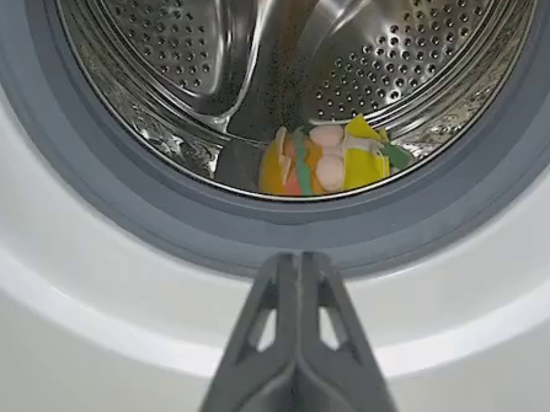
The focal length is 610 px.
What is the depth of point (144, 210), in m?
0.384
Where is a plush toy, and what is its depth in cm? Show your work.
Position in the image: (324, 160)
Edge pixels: (261, 167), (398, 147)
Span in pixels = √((398 − 261)² + (167 − 147)²) = 138 px
Physical span ≈ 14.1 cm
Depth = focal length × physical span ÷ span in pixels = 610 × 14.1 ÷ 138 = 62.3 cm
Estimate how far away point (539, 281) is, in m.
0.412
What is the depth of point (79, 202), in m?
0.382
